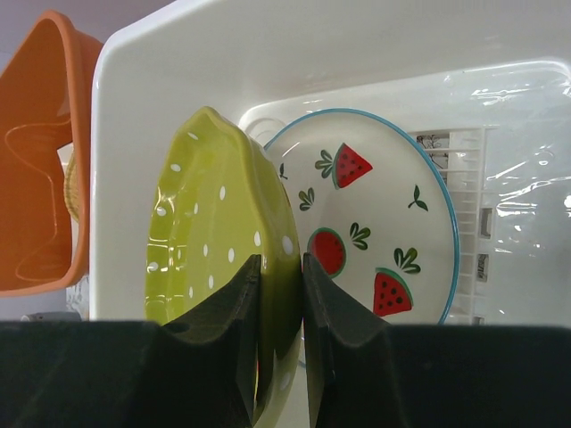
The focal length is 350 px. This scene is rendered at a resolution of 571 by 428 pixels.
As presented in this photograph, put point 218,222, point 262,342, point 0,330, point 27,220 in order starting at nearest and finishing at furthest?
point 0,330 → point 262,342 → point 218,222 → point 27,220

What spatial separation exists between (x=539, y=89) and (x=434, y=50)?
0.229 ft

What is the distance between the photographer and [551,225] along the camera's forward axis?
0.720ft

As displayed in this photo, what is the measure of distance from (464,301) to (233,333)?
0.759ft

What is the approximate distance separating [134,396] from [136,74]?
30.7 cm

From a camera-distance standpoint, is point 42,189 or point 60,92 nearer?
point 60,92

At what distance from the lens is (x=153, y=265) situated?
26.9 centimetres

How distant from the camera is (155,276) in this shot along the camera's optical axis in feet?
0.881

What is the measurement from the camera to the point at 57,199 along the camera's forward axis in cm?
60.8

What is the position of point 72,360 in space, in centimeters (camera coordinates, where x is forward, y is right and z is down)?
(3.1, -1.9, 1.3)

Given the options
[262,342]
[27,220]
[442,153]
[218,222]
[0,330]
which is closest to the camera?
[0,330]

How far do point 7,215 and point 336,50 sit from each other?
0.581 meters

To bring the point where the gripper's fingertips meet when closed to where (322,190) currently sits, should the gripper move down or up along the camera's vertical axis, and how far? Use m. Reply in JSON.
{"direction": "up", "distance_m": 0.042}

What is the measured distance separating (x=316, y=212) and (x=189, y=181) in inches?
4.17

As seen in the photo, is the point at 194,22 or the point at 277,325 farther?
the point at 194,22

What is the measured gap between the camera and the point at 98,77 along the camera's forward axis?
276 millimetres

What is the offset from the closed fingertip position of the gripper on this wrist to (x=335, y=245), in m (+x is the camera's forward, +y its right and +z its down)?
(0.128, 0.041, 0.003)

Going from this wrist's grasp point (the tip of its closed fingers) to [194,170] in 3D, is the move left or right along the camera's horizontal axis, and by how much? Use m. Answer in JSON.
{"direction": "left", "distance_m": 0.060}

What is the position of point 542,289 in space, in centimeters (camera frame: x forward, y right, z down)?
(22.3, 16.5, 4.6)

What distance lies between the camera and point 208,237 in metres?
0.227

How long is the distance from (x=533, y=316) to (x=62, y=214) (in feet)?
2.210

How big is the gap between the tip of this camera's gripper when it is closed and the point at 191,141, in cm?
11.5

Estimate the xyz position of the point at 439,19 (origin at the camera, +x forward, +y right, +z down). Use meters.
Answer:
(0.195, 0.087, -0.112)

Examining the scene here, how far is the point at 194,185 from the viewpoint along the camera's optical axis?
0.237 m

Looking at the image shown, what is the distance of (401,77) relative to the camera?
0.270 meters

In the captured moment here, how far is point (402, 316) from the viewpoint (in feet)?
0.775

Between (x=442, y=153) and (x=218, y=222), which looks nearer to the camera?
(x=218, y=222)
